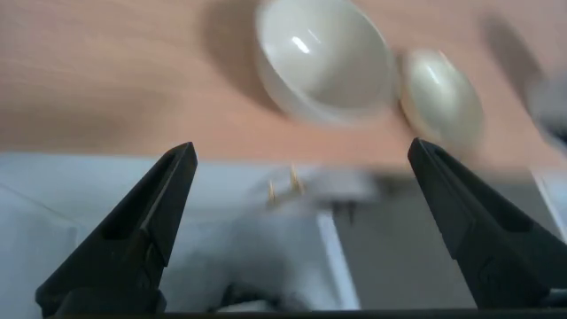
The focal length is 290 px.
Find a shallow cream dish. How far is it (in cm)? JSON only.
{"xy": [440, 96], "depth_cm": 36.8}
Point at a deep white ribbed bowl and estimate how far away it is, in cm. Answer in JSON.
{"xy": [323, 58], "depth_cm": 30.6}
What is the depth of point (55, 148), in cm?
21.6
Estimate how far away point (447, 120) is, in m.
0.358
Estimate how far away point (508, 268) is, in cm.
7.1
